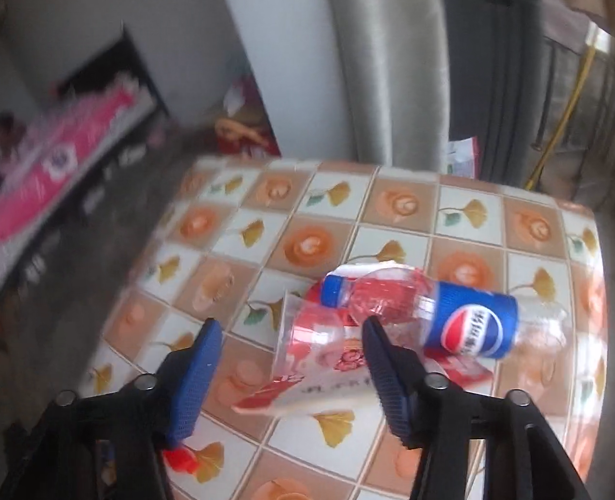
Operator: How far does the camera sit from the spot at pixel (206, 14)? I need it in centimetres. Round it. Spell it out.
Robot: One hundred thirteen centimetres.
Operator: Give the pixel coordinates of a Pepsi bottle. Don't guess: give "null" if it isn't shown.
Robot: (454, 320)
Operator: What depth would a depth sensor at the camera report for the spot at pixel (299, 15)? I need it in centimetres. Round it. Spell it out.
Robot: Fifty-seven centimetres.
